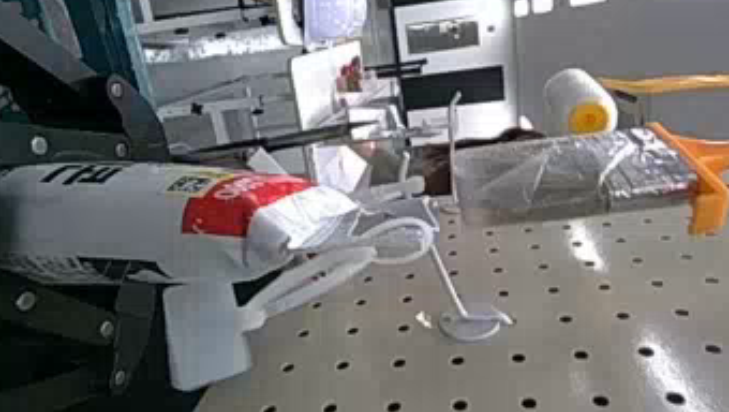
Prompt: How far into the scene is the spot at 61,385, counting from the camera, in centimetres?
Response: 10.5 cm

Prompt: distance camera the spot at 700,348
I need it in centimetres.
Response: 20.7 cm

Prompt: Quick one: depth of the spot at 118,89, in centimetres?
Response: 13.1 cm

